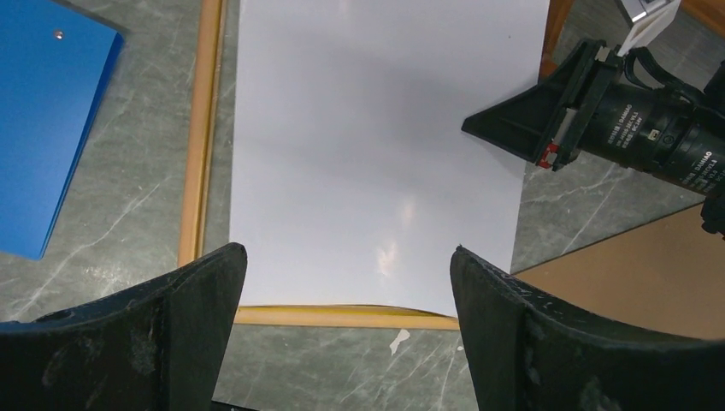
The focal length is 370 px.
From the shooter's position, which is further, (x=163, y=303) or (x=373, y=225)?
(x=373, y=225)

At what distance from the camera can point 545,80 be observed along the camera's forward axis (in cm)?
30.3

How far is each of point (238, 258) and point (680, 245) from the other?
63.8 centimetres

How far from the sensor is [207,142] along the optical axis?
36.6 centimetres

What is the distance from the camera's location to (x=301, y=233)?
0.402m

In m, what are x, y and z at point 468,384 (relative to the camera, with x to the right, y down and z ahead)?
(0.136, 0.226, 0.468)

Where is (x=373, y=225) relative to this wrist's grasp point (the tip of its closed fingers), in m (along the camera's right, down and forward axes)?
(0.019, 0.003, 0.270)

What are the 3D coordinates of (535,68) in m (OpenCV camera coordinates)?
(0.212, -0.169, 0.446)

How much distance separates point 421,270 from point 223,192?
0.239m

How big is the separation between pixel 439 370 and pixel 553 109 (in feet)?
1.076

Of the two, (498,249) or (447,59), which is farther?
(498,249)

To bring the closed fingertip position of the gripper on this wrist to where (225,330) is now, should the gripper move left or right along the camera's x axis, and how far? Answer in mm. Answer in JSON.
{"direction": "left", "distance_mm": 41}

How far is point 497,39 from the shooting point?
1.419 ft

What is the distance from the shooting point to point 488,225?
453mm

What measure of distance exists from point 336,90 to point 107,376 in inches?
14.30

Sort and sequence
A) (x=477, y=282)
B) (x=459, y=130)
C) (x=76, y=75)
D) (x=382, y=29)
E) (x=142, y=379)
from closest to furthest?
(x=142, y=379) < (x=477, y=282) < (x=76, y=75) < (x=382, y=29) < (x=459, y=130)

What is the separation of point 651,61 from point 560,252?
27.5 cm

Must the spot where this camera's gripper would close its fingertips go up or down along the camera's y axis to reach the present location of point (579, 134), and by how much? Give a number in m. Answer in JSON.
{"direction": "up", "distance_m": 0.073}

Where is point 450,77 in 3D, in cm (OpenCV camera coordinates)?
(10.2, -15.0, 42.3)

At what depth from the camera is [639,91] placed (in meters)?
0.268

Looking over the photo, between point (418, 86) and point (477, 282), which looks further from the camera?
point (418, 86)

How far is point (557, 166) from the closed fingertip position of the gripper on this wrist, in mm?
225

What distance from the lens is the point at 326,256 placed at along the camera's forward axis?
410mm

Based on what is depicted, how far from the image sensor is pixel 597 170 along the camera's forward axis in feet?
1.586

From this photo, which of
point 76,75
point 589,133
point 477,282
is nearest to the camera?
point 477,282

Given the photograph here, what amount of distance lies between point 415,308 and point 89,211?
0.358 meters

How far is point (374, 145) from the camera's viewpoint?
41.1cm
